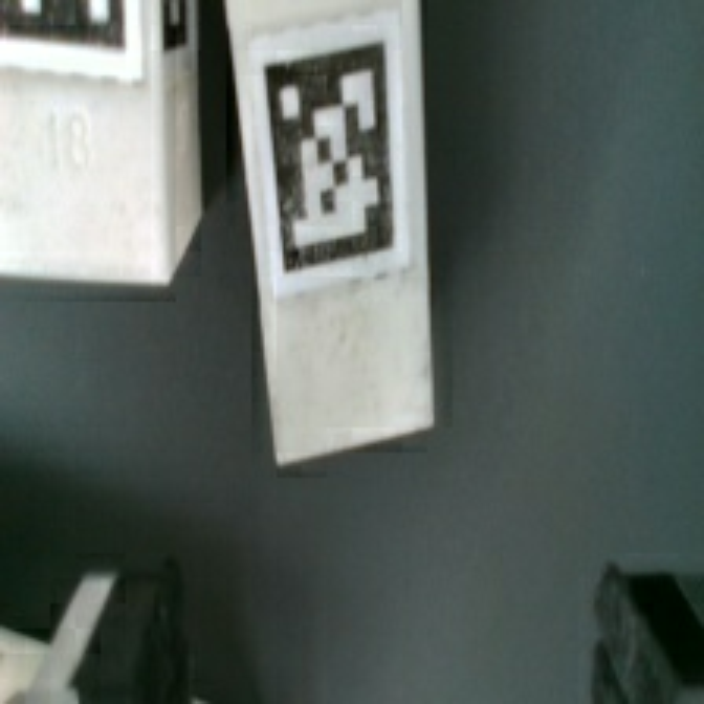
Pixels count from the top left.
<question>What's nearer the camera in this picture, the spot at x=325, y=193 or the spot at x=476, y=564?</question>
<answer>the spot at x=325, y=193</answer>
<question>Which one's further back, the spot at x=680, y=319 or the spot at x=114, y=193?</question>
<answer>the spot at x=680, y=319</answer>
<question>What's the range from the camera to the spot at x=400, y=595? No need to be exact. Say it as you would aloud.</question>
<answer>fourteen centimetres</answer>
